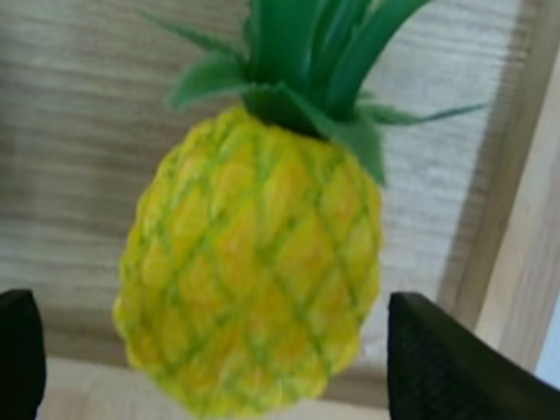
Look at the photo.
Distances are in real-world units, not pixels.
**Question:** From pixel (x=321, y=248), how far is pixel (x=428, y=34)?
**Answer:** Roughly 7.9 cm.

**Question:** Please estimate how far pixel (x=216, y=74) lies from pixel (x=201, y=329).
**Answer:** Approximately 5.0 cm.

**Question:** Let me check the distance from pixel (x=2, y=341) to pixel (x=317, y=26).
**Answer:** I get 7.9 cm.

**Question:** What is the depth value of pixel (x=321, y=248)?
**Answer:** It's 12.3 cm away.

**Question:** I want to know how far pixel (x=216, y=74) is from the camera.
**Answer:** It's about 12.2 cm away.

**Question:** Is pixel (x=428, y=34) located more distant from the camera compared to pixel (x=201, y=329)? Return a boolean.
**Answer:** True

